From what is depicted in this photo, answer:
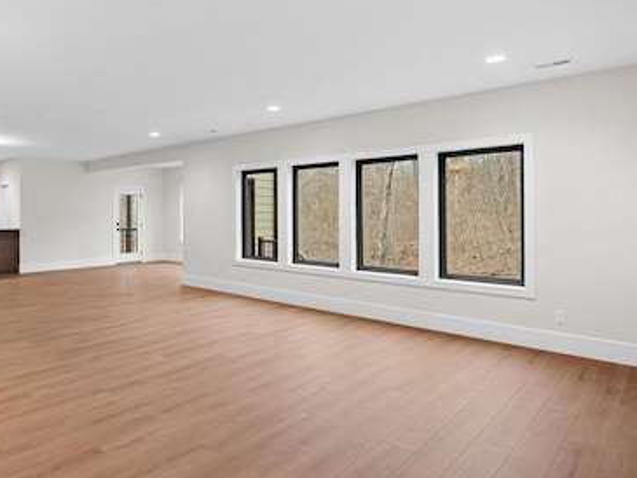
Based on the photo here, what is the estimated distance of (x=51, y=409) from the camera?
2938 millimetres

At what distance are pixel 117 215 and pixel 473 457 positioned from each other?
1022cm

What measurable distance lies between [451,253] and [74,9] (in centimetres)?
446

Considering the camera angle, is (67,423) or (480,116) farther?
(480,116)

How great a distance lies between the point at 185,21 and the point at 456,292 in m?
3.92

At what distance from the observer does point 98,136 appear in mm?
6901

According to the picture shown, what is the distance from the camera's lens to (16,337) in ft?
14.9

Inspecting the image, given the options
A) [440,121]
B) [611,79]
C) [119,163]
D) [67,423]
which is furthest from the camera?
[119,163]

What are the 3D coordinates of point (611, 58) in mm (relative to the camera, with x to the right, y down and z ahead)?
(2250, -1448, 4166)

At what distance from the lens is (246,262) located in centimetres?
729

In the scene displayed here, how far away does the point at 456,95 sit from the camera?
17.0 feet

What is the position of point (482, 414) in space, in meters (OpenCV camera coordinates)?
(1.00, 1.11, 3.36)

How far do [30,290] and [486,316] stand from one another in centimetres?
681

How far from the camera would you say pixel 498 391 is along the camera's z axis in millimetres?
3790

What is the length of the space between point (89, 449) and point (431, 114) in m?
4.58

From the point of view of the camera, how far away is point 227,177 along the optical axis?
24.3ft

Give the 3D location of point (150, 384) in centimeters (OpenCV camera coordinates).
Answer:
(-128, 110, 347)

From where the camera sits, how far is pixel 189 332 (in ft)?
16.5

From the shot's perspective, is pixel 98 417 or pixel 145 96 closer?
pixel 98 417

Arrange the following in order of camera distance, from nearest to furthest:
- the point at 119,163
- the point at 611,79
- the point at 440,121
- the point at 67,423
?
the point at 67,423, the point at 611,79, the point at 440,121, the point at 119,163

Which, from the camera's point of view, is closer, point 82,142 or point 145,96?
point 145,96

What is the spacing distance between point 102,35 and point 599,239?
4.36 m

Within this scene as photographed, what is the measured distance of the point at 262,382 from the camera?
3.67m
